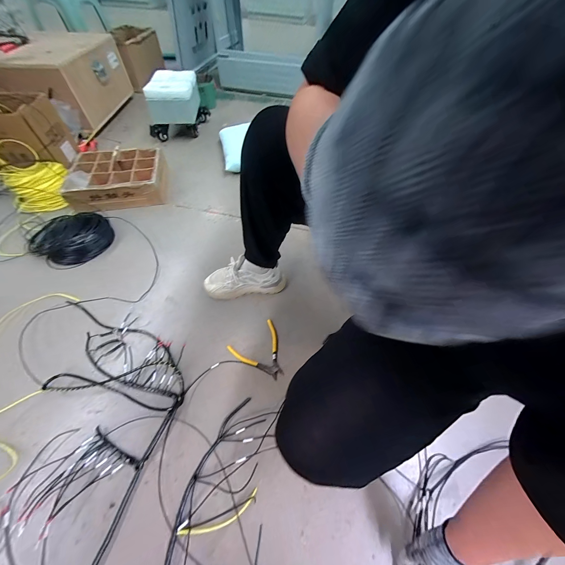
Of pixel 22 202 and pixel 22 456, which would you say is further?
pixel 22 202

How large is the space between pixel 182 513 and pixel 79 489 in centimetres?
20.8

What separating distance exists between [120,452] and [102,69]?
1725 mm

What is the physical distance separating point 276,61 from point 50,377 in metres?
2.055

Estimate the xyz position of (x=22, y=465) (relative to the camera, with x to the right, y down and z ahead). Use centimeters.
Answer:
(-54.7, 38.5, 50.1)

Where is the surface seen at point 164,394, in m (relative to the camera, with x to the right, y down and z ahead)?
(-0.289, 0.273, 0.584)

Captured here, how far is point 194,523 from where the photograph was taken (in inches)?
18.13

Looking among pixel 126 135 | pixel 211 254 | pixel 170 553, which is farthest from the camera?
pixel 126 135

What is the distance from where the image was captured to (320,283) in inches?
27.75

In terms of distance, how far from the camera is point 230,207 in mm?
1009

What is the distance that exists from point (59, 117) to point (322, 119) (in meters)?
1.403

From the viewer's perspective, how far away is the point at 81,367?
0.609 m

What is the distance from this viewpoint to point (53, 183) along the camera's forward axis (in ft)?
2.935

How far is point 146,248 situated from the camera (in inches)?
32.51

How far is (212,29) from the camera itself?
1629mm

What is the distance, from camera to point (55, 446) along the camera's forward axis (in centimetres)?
52.0

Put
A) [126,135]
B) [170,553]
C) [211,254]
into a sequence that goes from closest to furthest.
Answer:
[170,553]
[211,254]
[126,135]

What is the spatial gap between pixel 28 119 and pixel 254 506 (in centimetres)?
149.5

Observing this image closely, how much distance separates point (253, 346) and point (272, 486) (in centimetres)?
30.6

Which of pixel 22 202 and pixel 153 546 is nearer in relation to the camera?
pixel 153 546

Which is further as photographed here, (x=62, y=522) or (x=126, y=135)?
(x=126, y=135)

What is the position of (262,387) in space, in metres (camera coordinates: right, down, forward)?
(-0.051, 0.267, 0.604)

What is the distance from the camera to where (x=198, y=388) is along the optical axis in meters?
0.595
